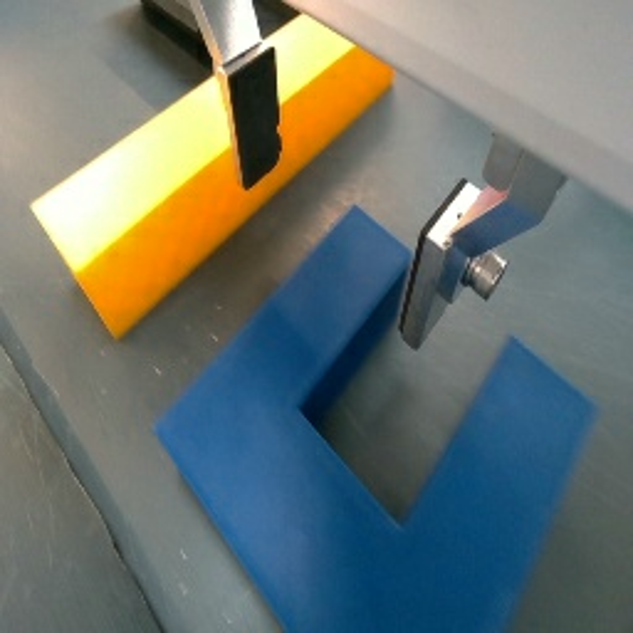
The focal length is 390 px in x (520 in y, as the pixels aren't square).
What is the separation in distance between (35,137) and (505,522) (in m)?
0.281

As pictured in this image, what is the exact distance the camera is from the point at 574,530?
0.134 meters

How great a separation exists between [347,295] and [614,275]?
136 mm

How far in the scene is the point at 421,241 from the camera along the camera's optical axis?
4.68 inches

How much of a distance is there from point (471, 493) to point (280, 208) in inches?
5.34

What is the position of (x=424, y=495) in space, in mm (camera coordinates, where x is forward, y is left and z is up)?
(111, -33, -39)

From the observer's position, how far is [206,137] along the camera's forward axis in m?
0.168

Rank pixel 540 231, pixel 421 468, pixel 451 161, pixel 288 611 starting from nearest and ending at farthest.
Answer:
1. pixel 288 611
2. pixel 421 468
3. pixel 540 231
4. pixel 451 161

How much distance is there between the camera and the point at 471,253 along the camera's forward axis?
0.372ft

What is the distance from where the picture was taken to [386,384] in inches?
6.22

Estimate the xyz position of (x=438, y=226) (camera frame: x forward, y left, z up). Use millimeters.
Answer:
(116, -39, 20)

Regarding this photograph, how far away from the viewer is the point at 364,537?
10.6cm

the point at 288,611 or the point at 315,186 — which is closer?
the point at 288,611

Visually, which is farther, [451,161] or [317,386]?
[451,161]

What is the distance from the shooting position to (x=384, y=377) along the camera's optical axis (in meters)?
0.159

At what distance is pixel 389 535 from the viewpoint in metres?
0.106

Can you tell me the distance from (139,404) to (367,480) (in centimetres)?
9.3

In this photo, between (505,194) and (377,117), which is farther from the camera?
(377,117)

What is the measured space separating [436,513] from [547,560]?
0.177 feet

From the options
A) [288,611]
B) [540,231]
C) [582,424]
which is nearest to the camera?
[288,611]

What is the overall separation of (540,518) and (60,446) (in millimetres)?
167

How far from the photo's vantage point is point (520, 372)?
0.127 meters

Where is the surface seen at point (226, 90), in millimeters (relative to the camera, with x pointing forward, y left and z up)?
(142, 31, 62)
